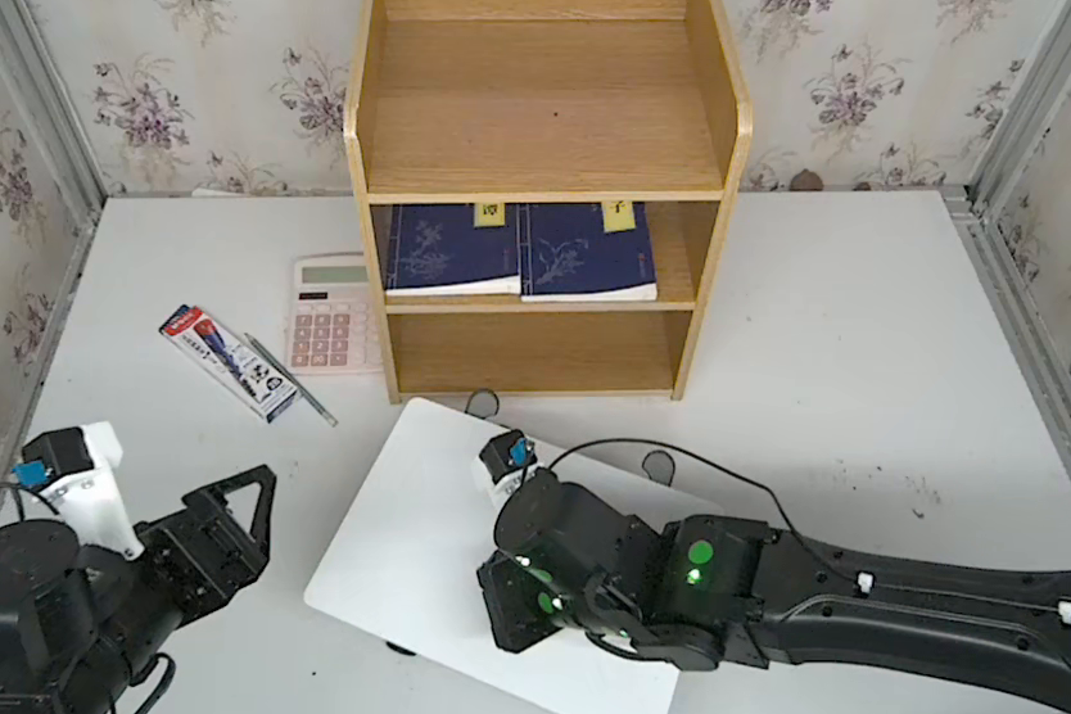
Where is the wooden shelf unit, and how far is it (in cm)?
(548, 144), 82.5 cm
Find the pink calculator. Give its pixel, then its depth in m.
(335, 326), 1.076 m
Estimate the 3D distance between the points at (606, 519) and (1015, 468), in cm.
62.5
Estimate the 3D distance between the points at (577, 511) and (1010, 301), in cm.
82.5
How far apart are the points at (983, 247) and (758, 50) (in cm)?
39.9
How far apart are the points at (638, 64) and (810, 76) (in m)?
0.362
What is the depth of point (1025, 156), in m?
1.201
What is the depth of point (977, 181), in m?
1.261
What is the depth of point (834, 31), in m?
1.105
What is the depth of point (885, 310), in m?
1.129
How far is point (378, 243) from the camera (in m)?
0.828
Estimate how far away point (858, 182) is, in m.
1.266
